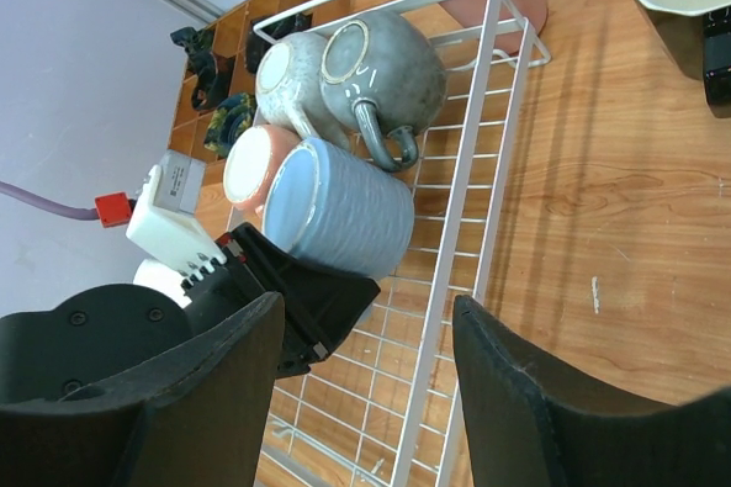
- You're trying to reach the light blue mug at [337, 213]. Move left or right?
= left
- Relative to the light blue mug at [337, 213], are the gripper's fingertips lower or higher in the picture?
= lower
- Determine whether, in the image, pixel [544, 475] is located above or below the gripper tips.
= below
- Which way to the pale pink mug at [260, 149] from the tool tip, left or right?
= left
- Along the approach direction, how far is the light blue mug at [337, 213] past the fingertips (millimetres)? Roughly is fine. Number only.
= 144
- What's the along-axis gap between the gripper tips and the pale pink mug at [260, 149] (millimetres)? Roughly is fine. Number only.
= 252
